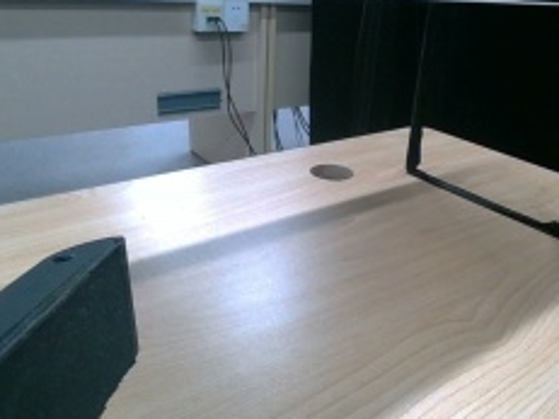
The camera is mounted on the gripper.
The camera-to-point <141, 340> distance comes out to 1.3 feet.
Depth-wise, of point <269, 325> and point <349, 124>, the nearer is point <269, 325>.
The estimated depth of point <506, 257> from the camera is 1.8 feet.
